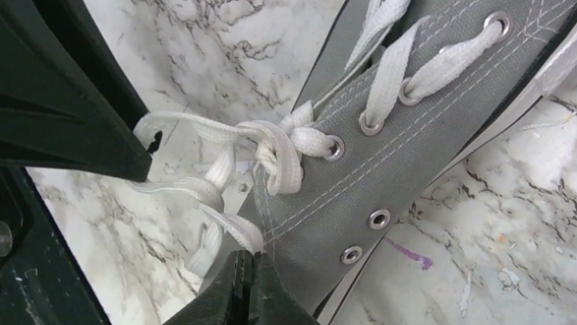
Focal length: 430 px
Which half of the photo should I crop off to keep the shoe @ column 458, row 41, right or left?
Left

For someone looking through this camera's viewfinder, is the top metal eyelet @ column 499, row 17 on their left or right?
Right

